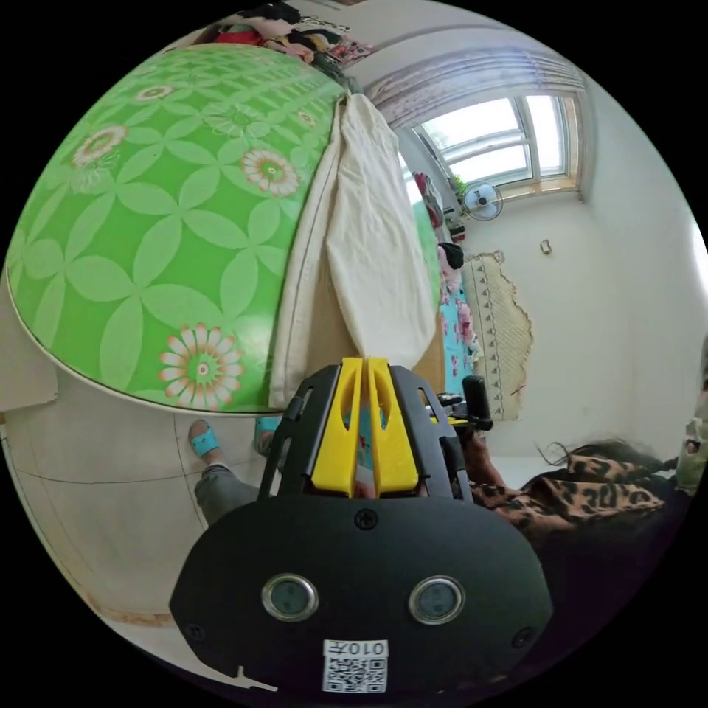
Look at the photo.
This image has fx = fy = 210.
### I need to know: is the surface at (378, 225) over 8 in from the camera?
yes

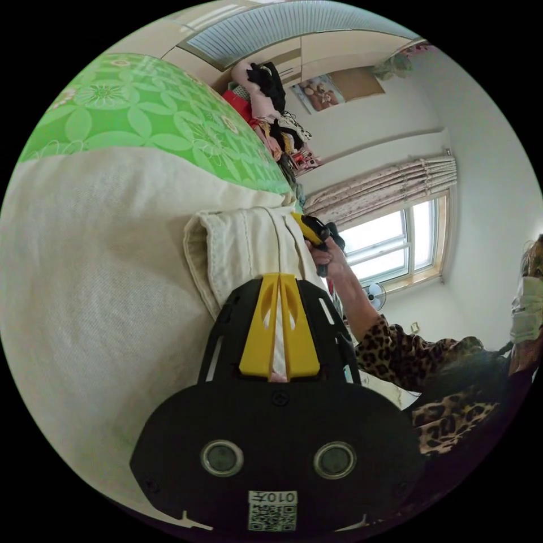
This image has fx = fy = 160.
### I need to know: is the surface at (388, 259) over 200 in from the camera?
no

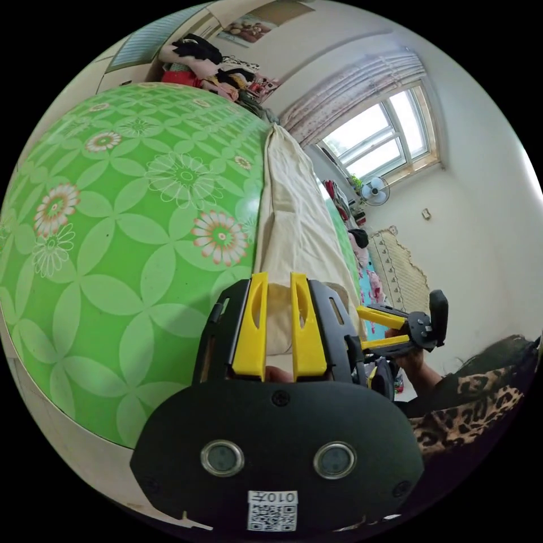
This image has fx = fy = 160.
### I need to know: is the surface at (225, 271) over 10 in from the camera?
no

